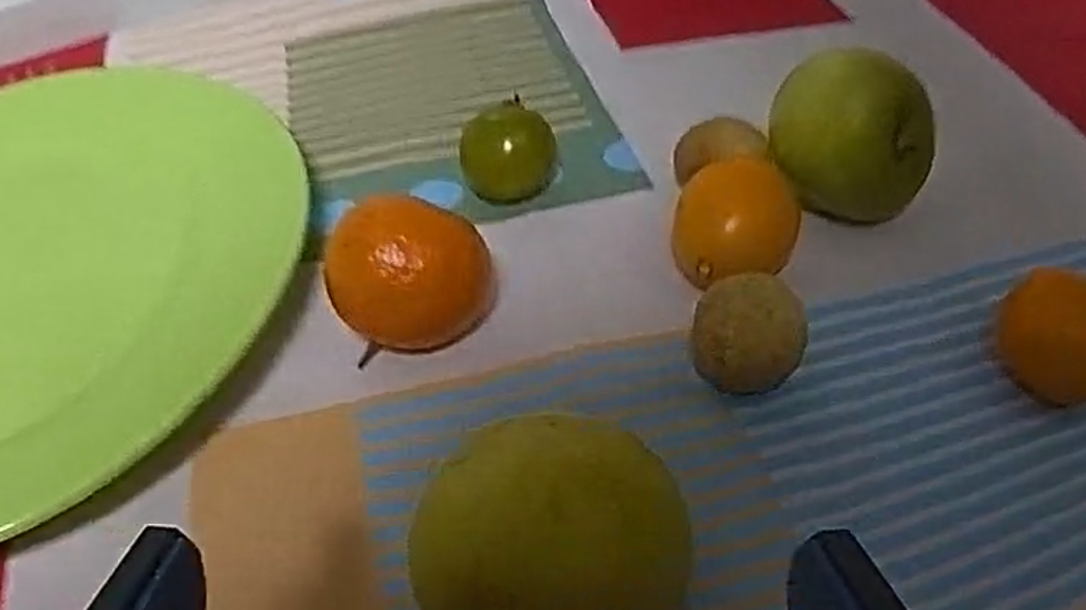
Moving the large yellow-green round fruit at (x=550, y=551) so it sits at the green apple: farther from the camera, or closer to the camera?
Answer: farther
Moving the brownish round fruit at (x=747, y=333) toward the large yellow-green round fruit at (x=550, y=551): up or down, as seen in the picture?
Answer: down
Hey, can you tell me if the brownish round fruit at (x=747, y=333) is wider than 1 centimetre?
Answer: yes
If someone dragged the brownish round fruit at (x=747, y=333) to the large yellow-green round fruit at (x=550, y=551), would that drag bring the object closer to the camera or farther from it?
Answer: closer
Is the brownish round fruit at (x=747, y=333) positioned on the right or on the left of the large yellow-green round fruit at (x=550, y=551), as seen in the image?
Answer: right
